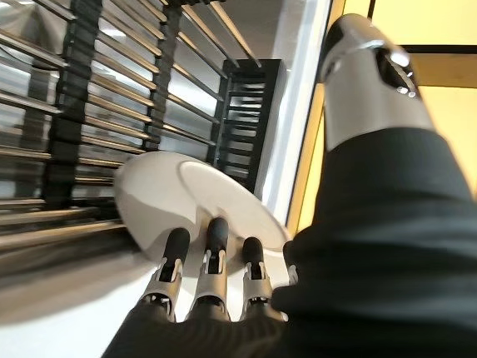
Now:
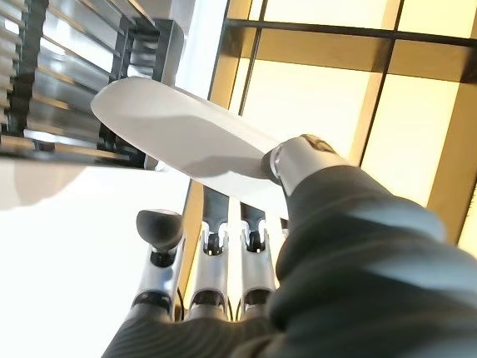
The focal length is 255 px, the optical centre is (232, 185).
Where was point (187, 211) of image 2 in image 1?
hidden
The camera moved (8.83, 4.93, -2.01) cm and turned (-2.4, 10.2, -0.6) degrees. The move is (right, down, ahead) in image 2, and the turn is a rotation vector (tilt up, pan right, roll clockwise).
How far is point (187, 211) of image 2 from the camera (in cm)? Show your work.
In image 1: hidden, so can't triangulate
Depth by eye ≈ 49.1 cm
